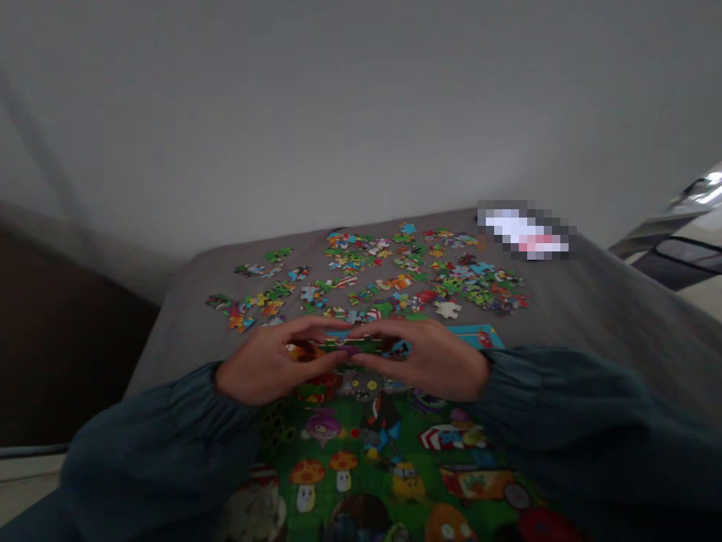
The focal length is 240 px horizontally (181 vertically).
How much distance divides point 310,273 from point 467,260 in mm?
260

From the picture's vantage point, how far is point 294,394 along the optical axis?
0.840ft

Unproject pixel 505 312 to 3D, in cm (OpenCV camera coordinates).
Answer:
(19.0, 7.3, 32.6)

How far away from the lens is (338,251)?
43.3 cm

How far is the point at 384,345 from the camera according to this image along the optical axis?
0.768ft

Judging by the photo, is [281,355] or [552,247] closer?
[281,355]

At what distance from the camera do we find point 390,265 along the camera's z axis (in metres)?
0.402

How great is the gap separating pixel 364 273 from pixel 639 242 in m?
1.802

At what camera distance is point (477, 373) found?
7.35 inches

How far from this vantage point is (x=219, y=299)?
35.7 centimetres

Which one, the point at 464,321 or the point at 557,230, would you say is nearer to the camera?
the point at 464,321

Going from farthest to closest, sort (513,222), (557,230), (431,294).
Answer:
(513,222) > (557,230) > (431,294)

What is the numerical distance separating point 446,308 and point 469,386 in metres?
0.162

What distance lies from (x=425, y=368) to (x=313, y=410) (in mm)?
140

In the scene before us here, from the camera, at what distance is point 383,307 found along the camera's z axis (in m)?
0.340

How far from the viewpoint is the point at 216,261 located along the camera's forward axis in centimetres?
42.4

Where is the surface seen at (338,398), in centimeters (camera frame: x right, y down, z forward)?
(-2.4, 17.8, 25.1)

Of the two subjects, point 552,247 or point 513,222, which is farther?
point 513,222

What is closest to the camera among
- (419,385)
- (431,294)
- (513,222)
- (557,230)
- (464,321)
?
(419,385)

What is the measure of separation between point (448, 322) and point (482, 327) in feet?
0.132

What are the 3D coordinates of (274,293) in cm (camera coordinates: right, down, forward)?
(-13.2, 4.6, 36.2)

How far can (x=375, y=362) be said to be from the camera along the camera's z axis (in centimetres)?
22.1

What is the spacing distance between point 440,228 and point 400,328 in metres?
0.335
